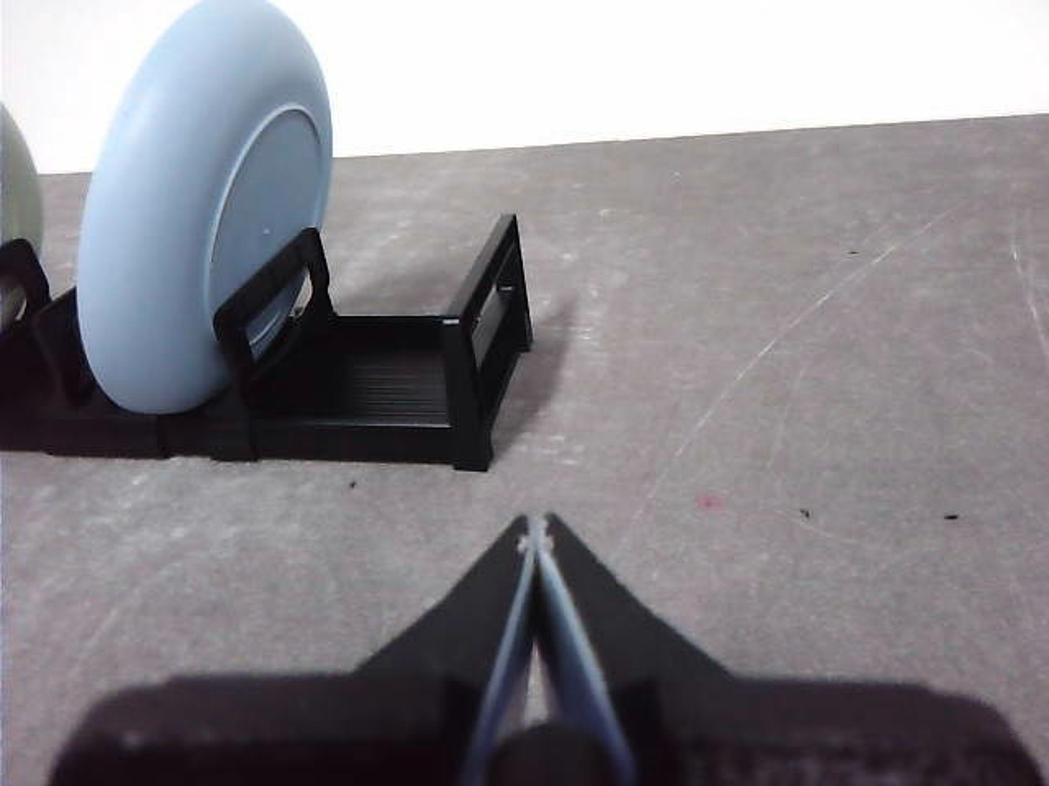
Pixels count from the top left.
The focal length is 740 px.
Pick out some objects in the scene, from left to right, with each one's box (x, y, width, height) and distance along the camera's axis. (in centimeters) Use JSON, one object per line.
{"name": "black dish rack", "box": [0, 215, 533, 257], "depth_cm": 38.7}
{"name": "light blue plate", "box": [77, 0, 254, 414], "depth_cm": 28.2}

